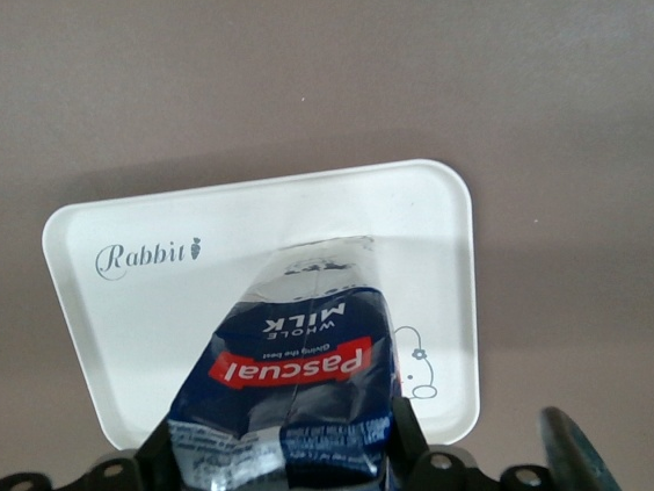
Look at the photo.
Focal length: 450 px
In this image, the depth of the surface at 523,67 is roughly 27.4 cm.
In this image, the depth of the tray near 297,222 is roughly 30.8 cm.
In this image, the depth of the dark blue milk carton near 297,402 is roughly 12.6 cm.
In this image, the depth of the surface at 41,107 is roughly 30.3 cm.
